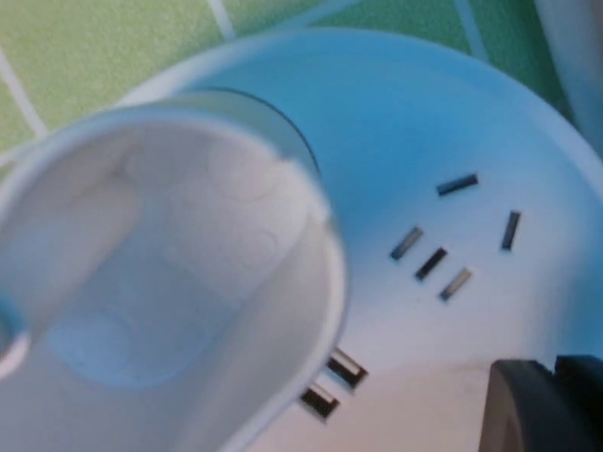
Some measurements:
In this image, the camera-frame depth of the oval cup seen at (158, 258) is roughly 13.1cm.
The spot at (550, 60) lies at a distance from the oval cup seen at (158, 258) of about 9.0cm.
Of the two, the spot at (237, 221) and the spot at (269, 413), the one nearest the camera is the spot at (269, 413).
